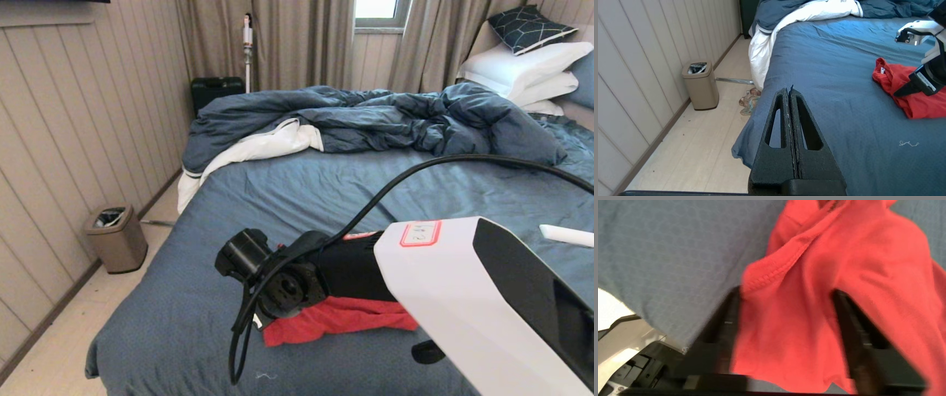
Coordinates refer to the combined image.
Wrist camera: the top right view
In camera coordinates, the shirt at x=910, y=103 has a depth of 37.2 cm.
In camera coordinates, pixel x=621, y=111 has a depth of 77.3 cm.
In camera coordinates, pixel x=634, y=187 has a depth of 82.0 cm.
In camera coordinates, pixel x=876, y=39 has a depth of 72.6 cm.
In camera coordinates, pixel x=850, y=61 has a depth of 56.8 cm.
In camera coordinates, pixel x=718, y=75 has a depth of 150.5 cm.
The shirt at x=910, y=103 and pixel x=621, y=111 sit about 104.1 cm from each other.
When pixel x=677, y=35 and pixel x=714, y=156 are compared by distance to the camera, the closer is pixel x=714, y=156.
